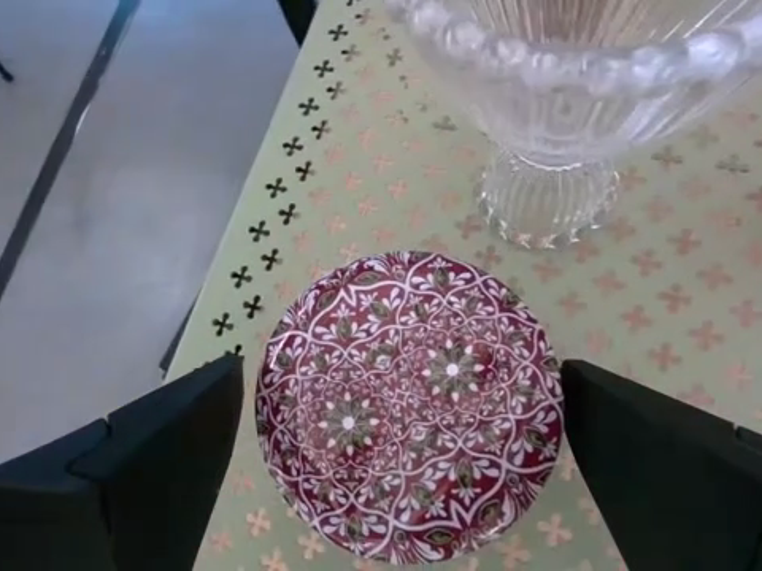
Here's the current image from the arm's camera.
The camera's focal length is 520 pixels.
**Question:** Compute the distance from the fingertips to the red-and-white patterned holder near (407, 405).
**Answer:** 1.4 cm, roughly.

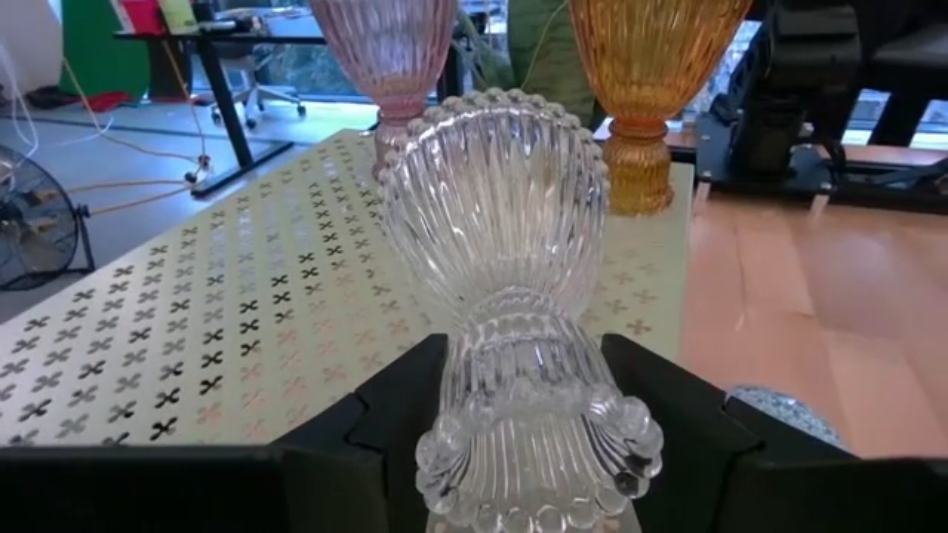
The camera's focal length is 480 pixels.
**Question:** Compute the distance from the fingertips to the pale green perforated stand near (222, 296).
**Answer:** 12.1 cm, roughly.

